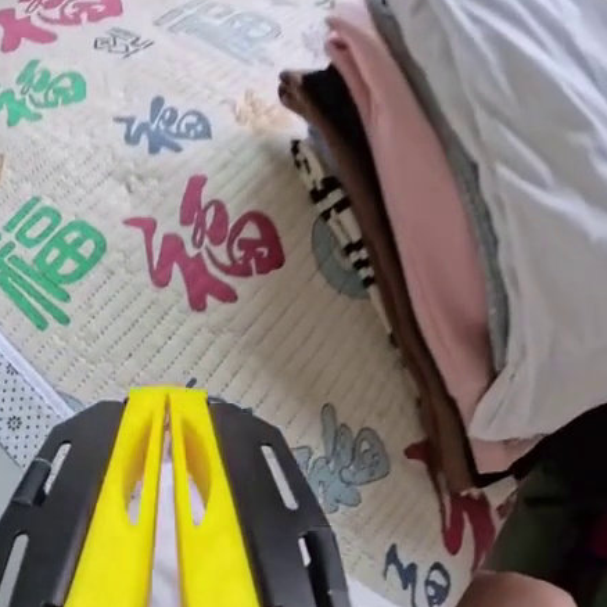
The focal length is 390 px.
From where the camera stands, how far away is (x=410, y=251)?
1.001 feet

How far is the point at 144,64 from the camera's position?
15.05 inches

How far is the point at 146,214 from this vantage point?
1.008ft

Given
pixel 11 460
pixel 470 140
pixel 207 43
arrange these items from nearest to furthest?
pixel 11 460 → pixel 470 140 → pixel 207 43

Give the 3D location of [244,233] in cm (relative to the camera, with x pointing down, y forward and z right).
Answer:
(-6.0, 33.5, -4.8)

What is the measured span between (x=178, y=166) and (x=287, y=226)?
4.41 inches

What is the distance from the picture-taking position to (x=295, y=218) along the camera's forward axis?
36.3 cm

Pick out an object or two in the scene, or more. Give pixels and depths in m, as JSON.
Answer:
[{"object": "patterned mat", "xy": [122, 162], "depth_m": 0.317}]

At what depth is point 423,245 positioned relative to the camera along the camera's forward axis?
0.297 meters

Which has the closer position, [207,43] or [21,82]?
[21,82]

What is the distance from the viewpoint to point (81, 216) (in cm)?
28.4

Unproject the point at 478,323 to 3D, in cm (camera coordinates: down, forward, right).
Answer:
(1.0, 28.9, 13.3)

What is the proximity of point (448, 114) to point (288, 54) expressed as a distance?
1.051ft

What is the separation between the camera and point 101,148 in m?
0.316

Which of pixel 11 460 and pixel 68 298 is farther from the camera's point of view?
pixel 68 298

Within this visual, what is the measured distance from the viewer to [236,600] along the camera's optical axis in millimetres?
55

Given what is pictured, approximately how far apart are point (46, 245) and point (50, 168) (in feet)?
0.272

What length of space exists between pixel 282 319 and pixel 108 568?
269mm
